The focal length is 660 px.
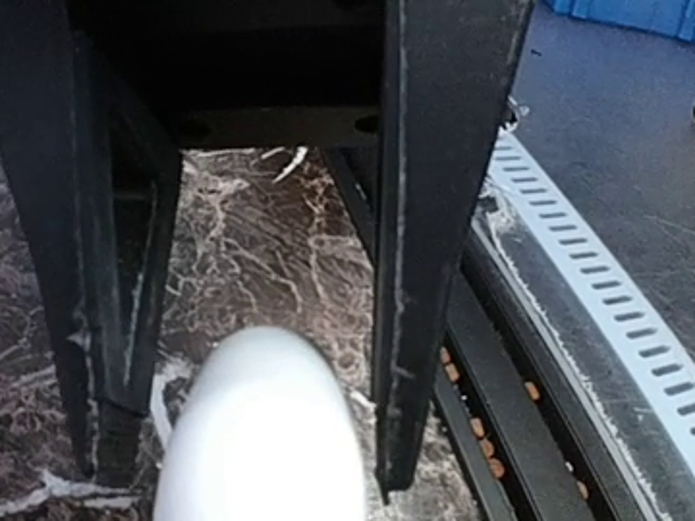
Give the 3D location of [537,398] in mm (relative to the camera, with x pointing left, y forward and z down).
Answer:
(-77, 258, 56)

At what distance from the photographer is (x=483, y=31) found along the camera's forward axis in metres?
0.088

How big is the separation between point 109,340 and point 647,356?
246mm

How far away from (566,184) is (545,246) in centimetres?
6.8

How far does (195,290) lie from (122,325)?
163mm

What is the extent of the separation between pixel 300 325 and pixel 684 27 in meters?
0.605

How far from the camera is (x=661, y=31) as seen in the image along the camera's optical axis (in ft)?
2.099

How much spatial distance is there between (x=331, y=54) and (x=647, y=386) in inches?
8.31

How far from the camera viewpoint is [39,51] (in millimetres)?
88

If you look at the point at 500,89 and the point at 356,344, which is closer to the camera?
the point at 500,89

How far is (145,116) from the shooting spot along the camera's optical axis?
0.124 m

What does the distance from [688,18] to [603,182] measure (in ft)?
1.283

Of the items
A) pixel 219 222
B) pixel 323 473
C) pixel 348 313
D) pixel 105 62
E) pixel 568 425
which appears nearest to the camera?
pixel 323 473

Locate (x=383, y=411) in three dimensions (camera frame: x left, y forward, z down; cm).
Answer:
(-0.5, 9.4, 2.2)

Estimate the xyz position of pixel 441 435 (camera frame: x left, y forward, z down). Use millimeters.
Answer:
(-34, 232, 62)

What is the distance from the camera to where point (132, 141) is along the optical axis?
11.6cm

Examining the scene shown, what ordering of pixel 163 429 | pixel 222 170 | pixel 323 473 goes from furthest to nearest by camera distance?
pixel 222 170, pixel 163 429, pixel 323 473

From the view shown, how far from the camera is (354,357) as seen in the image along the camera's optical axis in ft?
0.833

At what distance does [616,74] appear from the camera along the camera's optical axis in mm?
528

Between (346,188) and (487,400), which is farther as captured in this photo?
(346,188)

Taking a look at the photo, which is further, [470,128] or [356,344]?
[356,344]

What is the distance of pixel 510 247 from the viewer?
317mm

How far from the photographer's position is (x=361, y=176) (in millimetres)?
352
